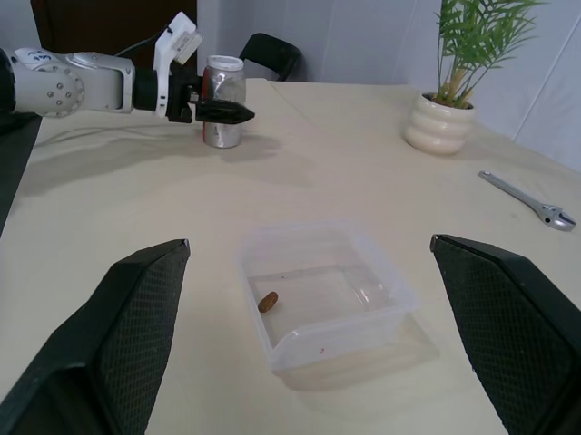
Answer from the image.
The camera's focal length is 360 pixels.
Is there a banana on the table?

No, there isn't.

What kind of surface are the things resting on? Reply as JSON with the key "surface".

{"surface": "pale tabletop"}

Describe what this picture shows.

A clear plastic container with a small brown object inside sits on a pale table between two dark gripper fingers, with a robot arm by a can, a potted plant and a wrench further back.

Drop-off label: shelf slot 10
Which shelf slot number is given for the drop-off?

Slot 10

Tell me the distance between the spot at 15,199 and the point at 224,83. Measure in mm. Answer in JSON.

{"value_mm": 255}

